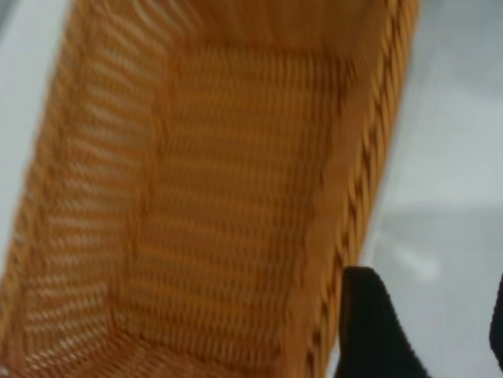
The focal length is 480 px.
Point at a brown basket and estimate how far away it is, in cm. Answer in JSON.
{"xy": [205, 172], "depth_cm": 31.9}
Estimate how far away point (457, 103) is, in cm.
27.4
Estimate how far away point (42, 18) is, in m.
0.380
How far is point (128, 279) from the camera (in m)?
0.332
